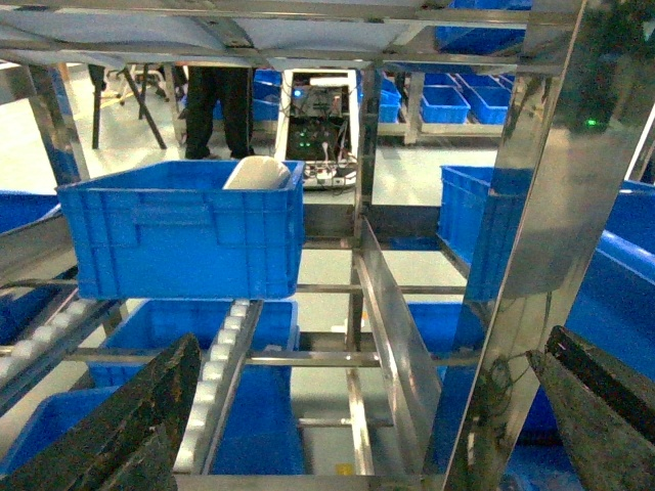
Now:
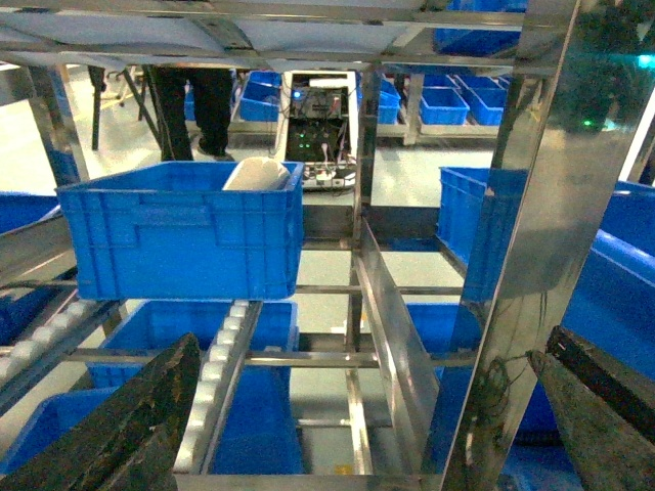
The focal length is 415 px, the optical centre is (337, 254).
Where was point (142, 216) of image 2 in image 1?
[143, 215]
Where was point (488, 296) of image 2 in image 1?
[491, 295]
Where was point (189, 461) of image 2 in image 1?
[190, 462]
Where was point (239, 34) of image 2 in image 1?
[240, 32]
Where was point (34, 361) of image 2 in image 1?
[34, 361]
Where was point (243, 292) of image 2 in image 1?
[243, 291]
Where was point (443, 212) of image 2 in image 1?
[444, 211]
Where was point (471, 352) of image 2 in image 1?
[473, 351]
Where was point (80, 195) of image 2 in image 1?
[80, 195]
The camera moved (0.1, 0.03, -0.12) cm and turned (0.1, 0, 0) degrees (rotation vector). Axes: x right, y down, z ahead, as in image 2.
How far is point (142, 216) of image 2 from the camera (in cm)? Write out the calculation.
In image 1: (143, 215)
Lens distortion: small
With the camera's turn undone = (143, 215) rotated by (-0.1, 0, 0) degrees = (143, 216)
Parallax in x = 143 - 142 = 1 px, too small to triangulate
Depth by eye: about 55.6 cm
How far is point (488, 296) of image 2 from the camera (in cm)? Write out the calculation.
In image 1: (491, 295)
Lens distortion: small
With the camera's turn undone = (491, 295) rotated by (-0.1, 0, 0) degrees = (491, 296)
Parallax in x = 491 - 488 = 3 px, too small to triangulate
Depth by eye: about 19.8 cm
